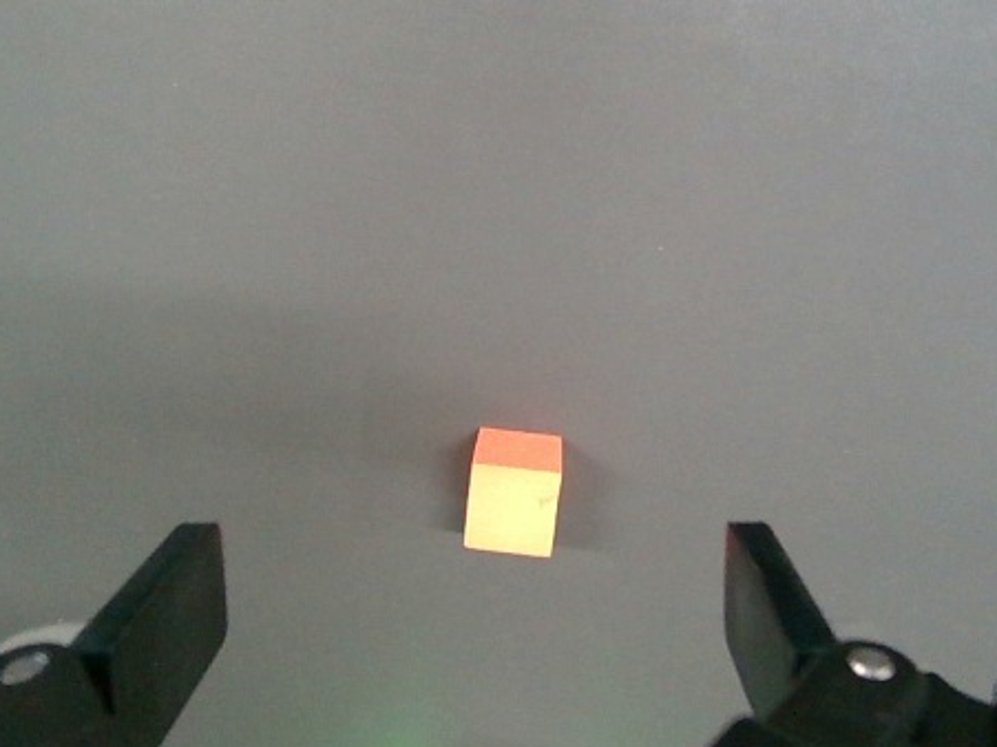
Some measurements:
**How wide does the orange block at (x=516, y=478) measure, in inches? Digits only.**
2.3

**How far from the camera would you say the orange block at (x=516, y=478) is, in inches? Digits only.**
22.6

